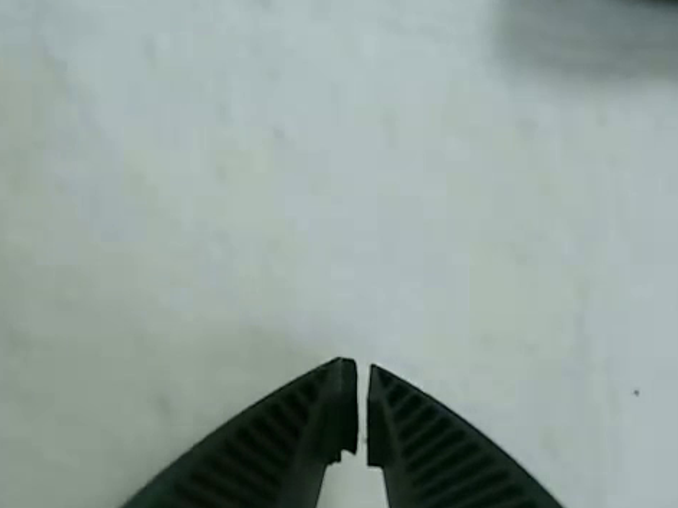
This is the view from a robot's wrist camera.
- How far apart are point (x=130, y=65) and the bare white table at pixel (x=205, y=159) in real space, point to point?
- Around 2.7 centimetres.
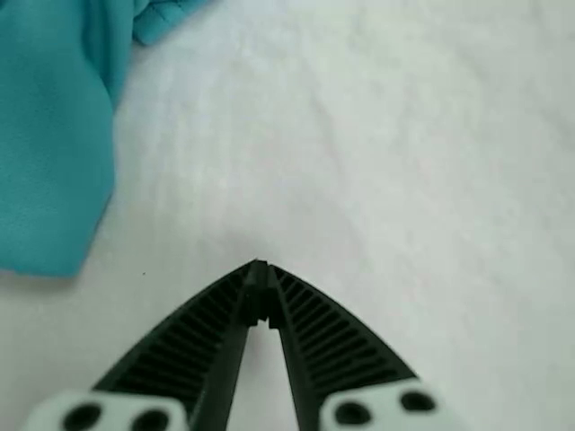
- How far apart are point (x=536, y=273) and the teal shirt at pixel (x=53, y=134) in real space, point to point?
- Around 15.8 centimetres.
